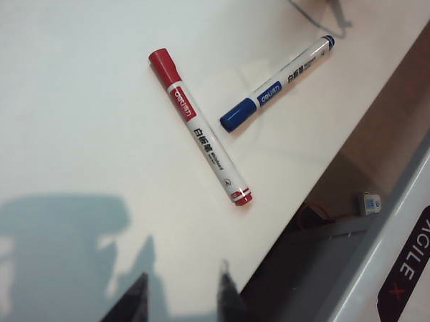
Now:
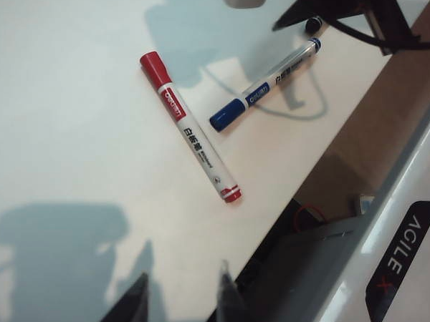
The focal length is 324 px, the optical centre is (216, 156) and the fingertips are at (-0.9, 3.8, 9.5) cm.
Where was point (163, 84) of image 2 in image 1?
[173, 82]
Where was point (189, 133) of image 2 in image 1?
[199, 134]
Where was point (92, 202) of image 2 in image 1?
[94, 196]
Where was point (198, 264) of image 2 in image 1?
[203, 264]
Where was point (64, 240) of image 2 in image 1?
[64, 233]
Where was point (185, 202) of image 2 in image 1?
[194, 204]
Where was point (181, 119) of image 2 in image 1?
[191, 119]
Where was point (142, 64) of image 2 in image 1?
[151, 61]
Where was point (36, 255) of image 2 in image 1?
[36, 247]
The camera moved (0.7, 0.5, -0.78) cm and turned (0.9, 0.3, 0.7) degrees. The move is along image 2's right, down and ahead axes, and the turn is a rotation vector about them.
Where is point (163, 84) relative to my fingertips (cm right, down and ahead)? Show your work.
Same point in image 1: (173, 82)
Lens distortion: small
With the camera's turn undone = (173, 82) rotated by (-0.9, -0.3, -0.7) degrees = (171, 88)
Disparity in x = 171 - 163 = 8 px, too small to triangulate
Depth by eye ≈ 27.3 cm
Right of the camera = (x - centre x) × depth / focal length = (163 - 216) × 27.3 / 324 = -4.5 cm
Down from the camera = (y - centre y) × depth / focal length = (84 - 156) × 27.3 / 324 = -6.1 cm
Offset = (right, down, depth) - fingertips = (-4.5, -6.1, 27.3) - (-0.9, 3.8, 9.5) = (-3.6, -9.9, 17.8) cm
If I closed now, would that point be between the fingertips? no
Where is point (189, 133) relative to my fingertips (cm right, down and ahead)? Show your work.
Same point in image 1: (199, 134)
Lens distortion: small
With the camera's turn undone = (199, 134) rotated by (-0.9, -0.3, -0.7) degrees = (197, 139)
Disparity in x = 197 - 189 = 8 px, too small to triangulate
Depth by eye ≈ 26.9 cm
Right of the camera = (x - centre x) × depth / focal length = (189 - 216) × 26.9 / 324 = -2.2 cm
Down from the camera = (y - centre y) × depth / focal length = (133 - 156) × 26.9 / 324 = -1.9 cm
Offset = (right, down, depth) - fingertips = (-2.2, -1.9, 26.9) - (-0.9, 3.8, 9.5) = (-1.3, -5.7, 17.4) cm
If I closed now, would that point be between the fingertips? no
